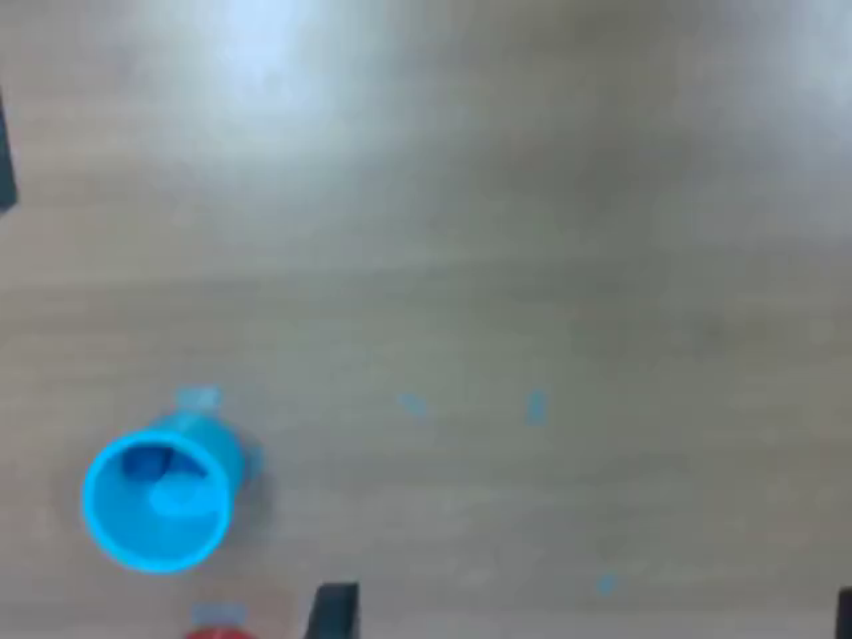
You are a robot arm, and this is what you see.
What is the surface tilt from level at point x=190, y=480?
Approximately 1 degree
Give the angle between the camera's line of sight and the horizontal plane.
Approximately 77 degrees
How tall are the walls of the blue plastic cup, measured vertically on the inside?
Approximately 7.1 cm
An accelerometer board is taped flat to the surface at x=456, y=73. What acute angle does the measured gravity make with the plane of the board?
Approximately 90 degrees
